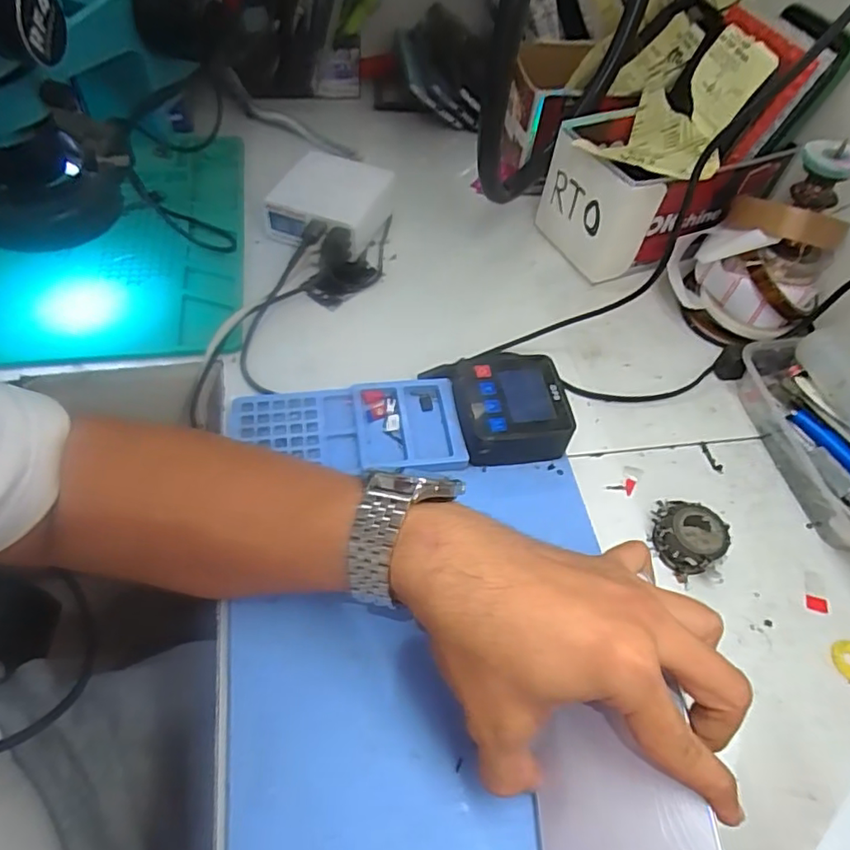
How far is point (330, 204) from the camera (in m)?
0.491
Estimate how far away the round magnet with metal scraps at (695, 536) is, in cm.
36.1
